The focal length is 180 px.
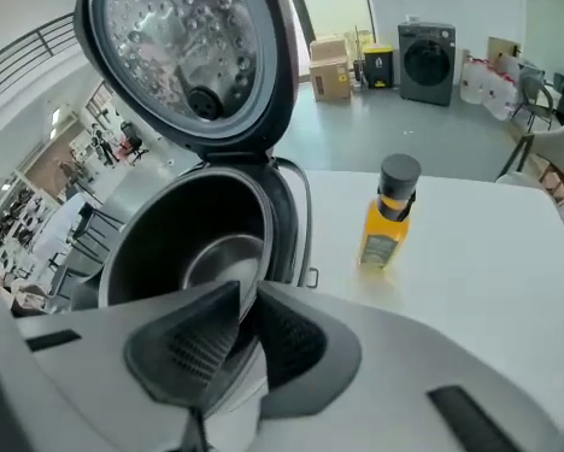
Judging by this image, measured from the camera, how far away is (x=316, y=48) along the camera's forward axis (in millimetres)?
1758

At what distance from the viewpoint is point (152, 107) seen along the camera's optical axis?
184mm

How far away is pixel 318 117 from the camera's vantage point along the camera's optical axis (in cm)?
192.4

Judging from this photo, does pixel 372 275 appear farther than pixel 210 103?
Yes

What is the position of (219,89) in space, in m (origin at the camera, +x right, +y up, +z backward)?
(-0.062, 0.144, -0.151)

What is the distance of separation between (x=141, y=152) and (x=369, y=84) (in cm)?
552.6

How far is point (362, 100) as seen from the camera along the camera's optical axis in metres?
1.857

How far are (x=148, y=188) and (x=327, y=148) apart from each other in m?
2.518

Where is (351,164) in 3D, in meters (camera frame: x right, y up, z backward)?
(0.590, 0.495, -1.440)

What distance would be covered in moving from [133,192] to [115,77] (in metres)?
3.213

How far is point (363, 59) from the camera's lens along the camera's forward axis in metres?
1.678

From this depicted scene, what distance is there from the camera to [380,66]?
1655 millimetres

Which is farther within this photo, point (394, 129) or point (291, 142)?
point (291, 142)

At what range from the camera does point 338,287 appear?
1.022 ft

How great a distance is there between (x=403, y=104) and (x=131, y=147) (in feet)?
19.842

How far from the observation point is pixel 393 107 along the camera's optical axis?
1628 millimetres

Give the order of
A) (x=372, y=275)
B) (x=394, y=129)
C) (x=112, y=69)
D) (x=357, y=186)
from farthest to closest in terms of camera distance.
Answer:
(x=394, y=129) → (x=357, y=186) → (x=372, y=275) → (x=112, y=69)
